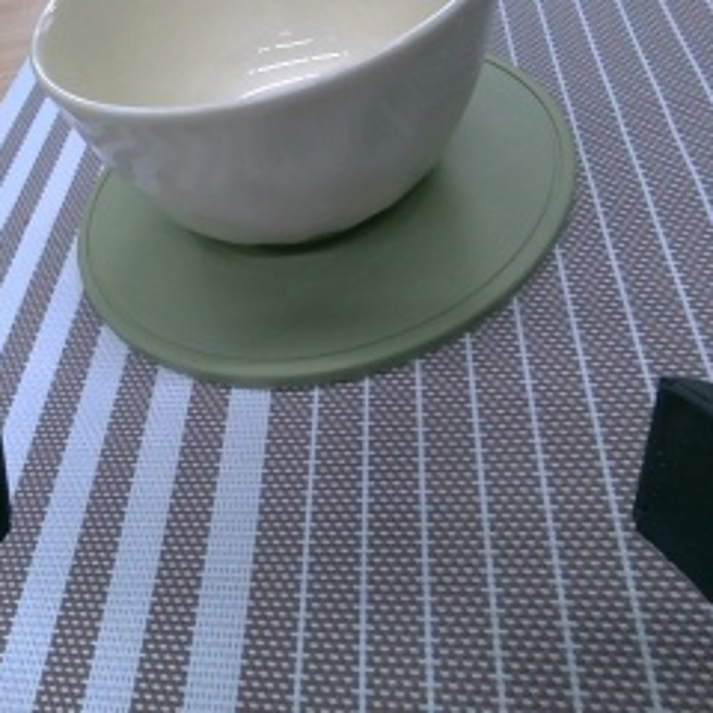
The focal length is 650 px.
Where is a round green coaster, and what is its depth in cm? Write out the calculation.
Location: (337, 289)
Edge pixels: (99, 314), (574, 173)
Apparent size = √((574 − 99)² + (314 − 173)²) = 495 px
True size ≈ 14.4 cm
Depth = focal length × true size ÷ apparent size = 650 × 14.4 ÷ 495 = 18.9 cm
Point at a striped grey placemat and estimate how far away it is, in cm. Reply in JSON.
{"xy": [381, 548], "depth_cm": 13.9}
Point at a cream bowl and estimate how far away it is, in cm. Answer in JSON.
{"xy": [262, 102], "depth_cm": 12.5}
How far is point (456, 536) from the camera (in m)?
0.137
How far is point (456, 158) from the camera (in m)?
0.198
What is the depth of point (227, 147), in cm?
13.5
